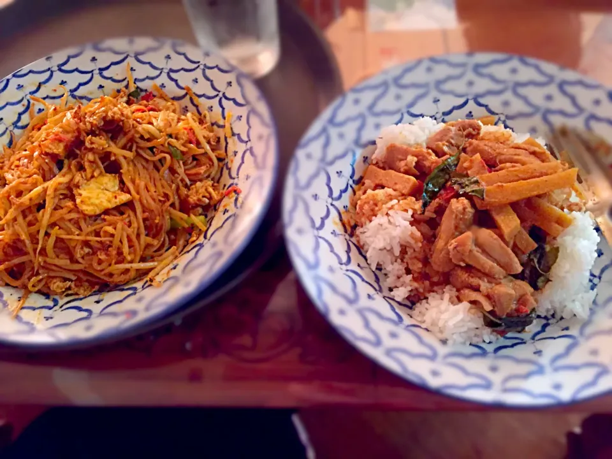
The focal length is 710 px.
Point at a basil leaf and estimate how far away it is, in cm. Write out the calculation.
Pixel: (438, 180)
Opposite edges: (421, 211), (459, 152)
Size in pixels = sqrt((459 - 421)^2 + (211 - 152)^2) = 70 px
Physical size ≈ 4.6 cm
Distance from the camera = focal length * physical size / size in pixels = 710 * 4.6 / 70 = 46.7 cm
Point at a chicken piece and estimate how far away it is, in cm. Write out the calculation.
Pixel: (498, 153)
Opposite edges: (465, 146), (539, 160)
Size in pixels = sqrt((539 - 465)^2 + (160 - 146)^2) = 75 px
Physical size ≈ 5.0 cm
Distance from the camera = focal length * physical size / size in pixels = 710 * 5.0 / 75 = 47.3 cm
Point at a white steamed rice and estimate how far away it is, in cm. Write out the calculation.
Pixel: (446, 301)
Opposite edges: (370, 222), (591, 303)
Size in pixels = sqrt((591 - 370)^2 + (303 - 222)^2) = 235 px
Physical size ≈ 14.9 cm
Distance from the camera = focal length * physical size / size in pixels = 710 * 14.9 / 235 = 45.0 cm
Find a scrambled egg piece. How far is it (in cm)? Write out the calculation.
Pixel: (100, 194)
Opposite edges: (76, 201), (130, 195)
Size in pixels = sqrt((130 - 76)^2 + (201 - 195)^2) = 54 px
Physical size ≈ 3.6 cm
Distance from the camera = focal length * physical size / size in pixels = 710 * 3.6 / 54 = 47.3 cm
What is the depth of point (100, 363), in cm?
45.5
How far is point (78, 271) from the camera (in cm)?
47.6
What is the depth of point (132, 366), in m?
0.454
